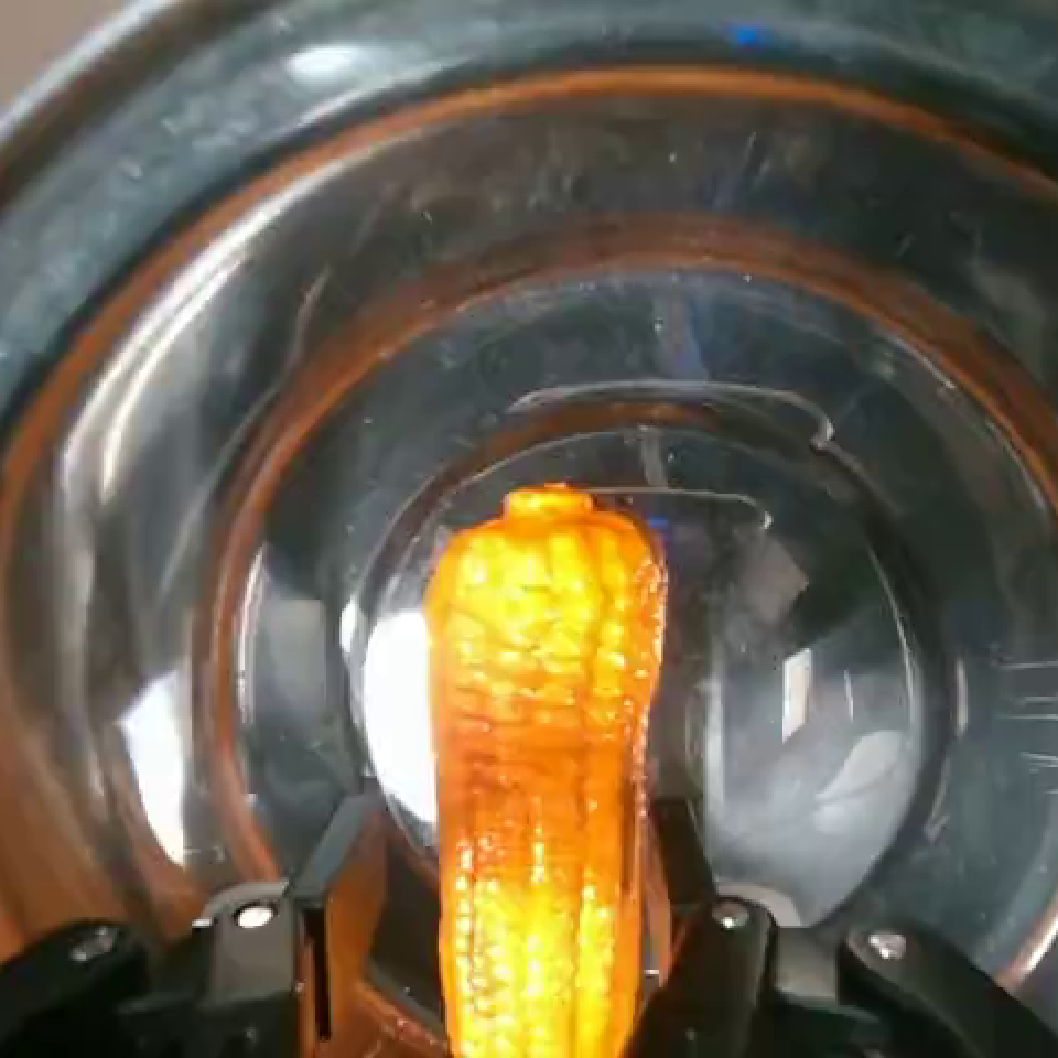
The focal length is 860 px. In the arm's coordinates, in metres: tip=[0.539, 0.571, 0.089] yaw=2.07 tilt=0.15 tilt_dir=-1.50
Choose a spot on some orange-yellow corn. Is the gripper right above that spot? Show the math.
Orange-yellow corn: pixel (541, 748)
Where the gripper would land: (518, 831)
Gap right in the image: about 0.006 m
Gap up in the image: about 0.019 m
Image right, in the arm's axes = (cos(yaw), sin(yaw)) = (cos(2.07), sin(2.07)) = (-0.479, 0.878)
Image up, in the arm's axes = (-sin(yaw), cos(yaw)) = (-0.878, -0.479)
Move = gap right * image right + gap up * image up = 0.006 * (-0.479, 0.878) + 0.019 * (-0.878, -0.479) = (-0.020, -0.004) m
Target = tip + move = (0.539, 0.571) + (-0.020, -0.004) = (0.519, 0.567) m
Length of the move = sqrt((-0.020)^2 + (-0.004)^2) = 0.02040 m
Lined up (within 0.02 m)? 0.02040 >= 0.02, so no
